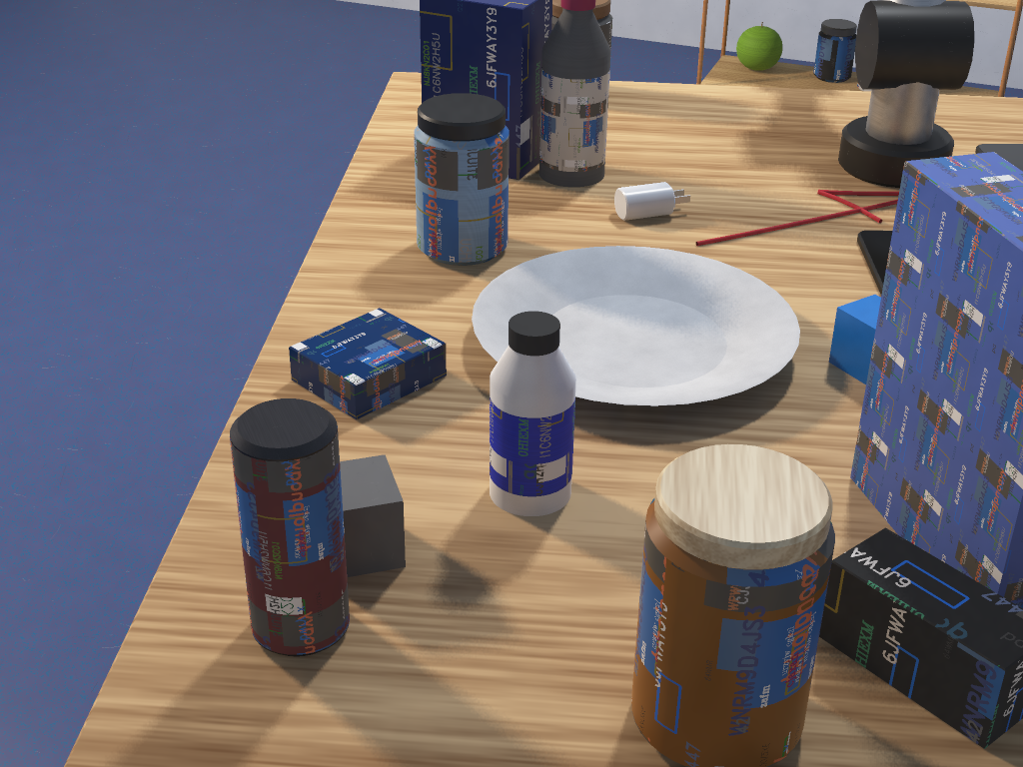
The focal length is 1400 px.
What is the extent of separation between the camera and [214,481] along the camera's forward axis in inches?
34.51

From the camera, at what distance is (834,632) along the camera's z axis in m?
0.749

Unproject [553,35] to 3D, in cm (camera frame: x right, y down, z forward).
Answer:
(3.7, -30.3, 121.9)

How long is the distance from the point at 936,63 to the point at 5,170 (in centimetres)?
249.1

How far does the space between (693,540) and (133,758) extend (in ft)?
0.970

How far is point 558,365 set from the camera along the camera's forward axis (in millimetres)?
812

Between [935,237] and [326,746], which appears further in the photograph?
[935,237]

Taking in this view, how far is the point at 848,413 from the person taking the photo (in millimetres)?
953

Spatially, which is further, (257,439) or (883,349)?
(883,349)

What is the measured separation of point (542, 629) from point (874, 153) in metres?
0.686

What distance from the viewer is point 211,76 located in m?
3.736

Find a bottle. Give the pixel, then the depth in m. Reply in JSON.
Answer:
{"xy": [531, 419], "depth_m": 0.813}

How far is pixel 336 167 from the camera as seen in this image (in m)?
3.224

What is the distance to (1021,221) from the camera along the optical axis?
70.9 cm

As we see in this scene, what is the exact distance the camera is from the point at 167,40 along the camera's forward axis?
398.7 centimetres

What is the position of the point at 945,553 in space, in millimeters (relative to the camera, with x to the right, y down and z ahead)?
(245, 96, 788)

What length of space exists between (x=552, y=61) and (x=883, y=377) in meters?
0.512

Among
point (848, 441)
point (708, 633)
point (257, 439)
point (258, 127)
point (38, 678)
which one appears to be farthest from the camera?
point (258, 127)
